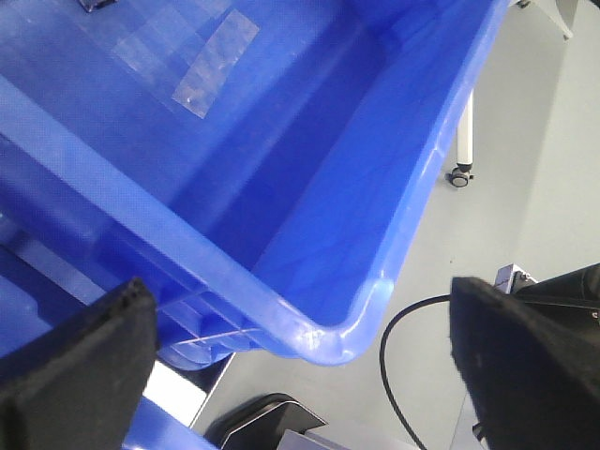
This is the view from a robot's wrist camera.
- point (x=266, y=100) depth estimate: 42.8 cm.
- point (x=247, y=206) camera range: 37.9 cm.
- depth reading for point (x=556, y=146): 203.7 cm.
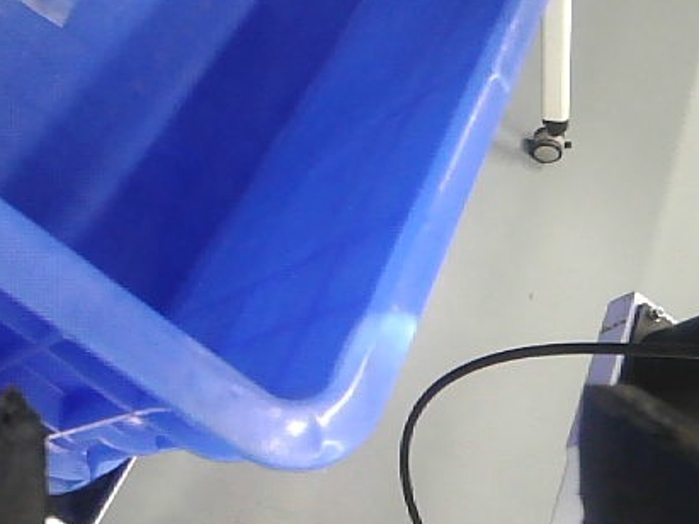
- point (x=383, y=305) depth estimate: 20.8 cm.
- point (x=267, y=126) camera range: 41.2 cm.
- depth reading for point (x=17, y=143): 33.4 cm.
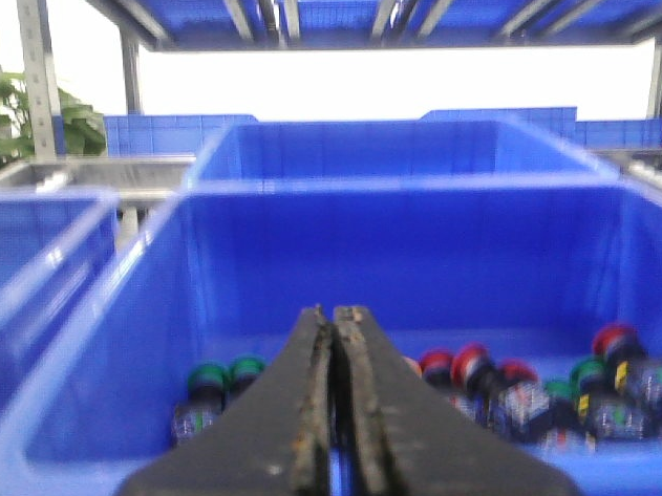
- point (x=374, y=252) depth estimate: 49.6 cm.
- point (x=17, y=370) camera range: 29.4 cm.
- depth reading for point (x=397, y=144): 78.6 cm.
